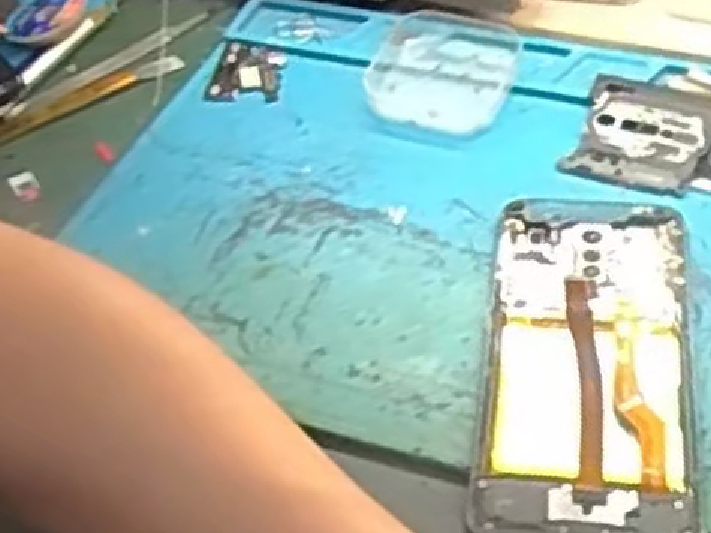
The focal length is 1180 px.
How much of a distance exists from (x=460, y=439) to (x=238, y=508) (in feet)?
0.308

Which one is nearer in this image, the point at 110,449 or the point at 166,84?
the point at 110,449

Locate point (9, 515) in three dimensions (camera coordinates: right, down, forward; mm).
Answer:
(-159, 115, 554)

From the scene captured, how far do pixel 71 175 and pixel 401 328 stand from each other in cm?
17.6

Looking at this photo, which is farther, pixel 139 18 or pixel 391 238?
pixel 139 18

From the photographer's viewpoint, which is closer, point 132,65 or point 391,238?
point 391,238

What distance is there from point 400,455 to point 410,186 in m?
0.138

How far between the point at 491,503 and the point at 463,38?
0.880ft

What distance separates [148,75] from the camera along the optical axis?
575 mm

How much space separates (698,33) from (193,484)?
1.227 ft

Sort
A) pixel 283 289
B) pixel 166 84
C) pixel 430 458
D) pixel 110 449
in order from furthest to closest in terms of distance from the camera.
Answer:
pixel 166 84, pixel 283 289, pixel 430 458, pixel 110 449

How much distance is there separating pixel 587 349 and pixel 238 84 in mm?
258

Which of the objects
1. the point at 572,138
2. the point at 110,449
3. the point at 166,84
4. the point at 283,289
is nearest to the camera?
the point at 110,449

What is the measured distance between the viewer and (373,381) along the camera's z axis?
1.391 feet

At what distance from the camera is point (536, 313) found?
1.412ft

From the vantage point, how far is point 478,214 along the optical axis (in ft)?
1.580

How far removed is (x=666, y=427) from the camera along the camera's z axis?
0.387 meters

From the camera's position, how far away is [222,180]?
50.9 cm

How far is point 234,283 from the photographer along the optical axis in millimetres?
465

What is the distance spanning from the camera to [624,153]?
0.495m

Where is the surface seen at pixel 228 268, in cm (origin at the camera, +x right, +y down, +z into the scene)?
(-5.0, 0.1, 47.1)

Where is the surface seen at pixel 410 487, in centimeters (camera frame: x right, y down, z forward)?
(1.8, 7.3, 39.4)

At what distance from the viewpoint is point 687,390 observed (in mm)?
404
